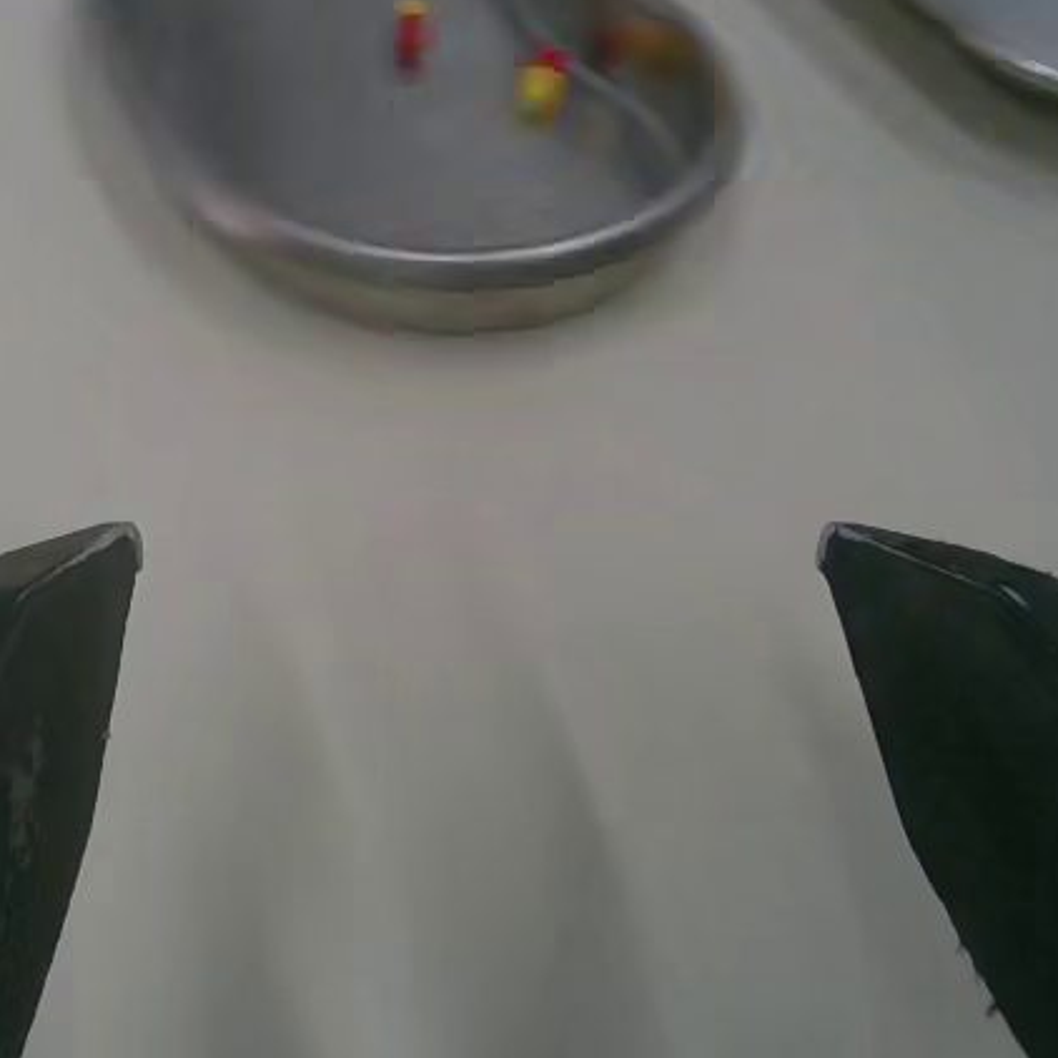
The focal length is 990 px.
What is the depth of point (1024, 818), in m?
0.070
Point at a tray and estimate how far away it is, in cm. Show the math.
Location: (397, 191)
Edge pixels: (126, 95), (728, 95)
Size in pixels = 728 - 126 = 602 px
Real size ≈ 11.8 cm
Distance = focal length × real size / size in pixels = 990 × 11.8 / 602 = 19.4 cm
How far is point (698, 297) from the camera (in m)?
0.187
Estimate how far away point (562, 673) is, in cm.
14.8
